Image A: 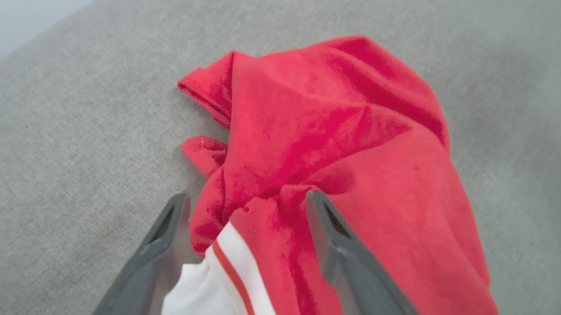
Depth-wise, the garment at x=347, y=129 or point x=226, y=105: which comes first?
The garment at x=347, y=129.
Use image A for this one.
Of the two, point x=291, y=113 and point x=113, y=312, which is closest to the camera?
Point x=113, y=312.
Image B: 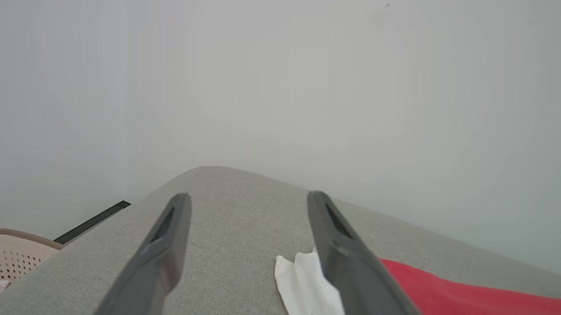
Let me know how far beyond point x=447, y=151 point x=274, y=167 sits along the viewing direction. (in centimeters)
Approx. 10.0 centimeters.
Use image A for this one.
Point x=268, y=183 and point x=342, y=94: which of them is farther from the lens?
Point x=342, y=94.
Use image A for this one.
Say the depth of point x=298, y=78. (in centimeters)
Approx. 17.6 centimeters.
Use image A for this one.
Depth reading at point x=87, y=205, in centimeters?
Approx. 17.6 centimeters.
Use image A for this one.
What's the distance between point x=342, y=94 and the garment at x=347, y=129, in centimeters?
Approx. 2.6 centimeters.
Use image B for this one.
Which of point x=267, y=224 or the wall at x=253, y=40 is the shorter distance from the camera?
Point x=267, y=224.
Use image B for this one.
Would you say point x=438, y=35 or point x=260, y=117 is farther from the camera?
Point x=260, y=117.
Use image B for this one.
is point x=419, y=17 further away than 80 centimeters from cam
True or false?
False.
